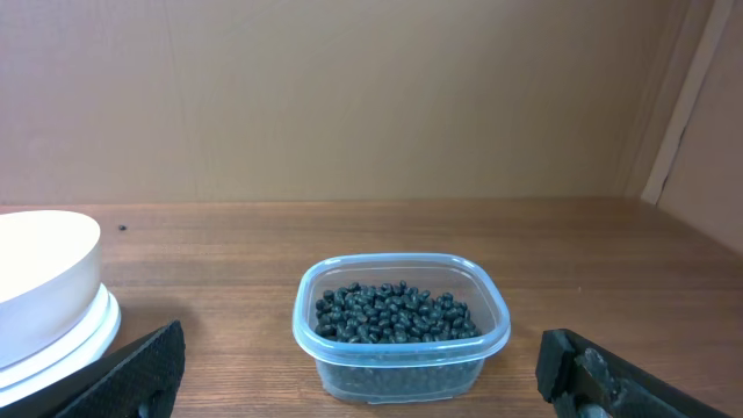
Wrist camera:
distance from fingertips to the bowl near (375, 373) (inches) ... 7.0
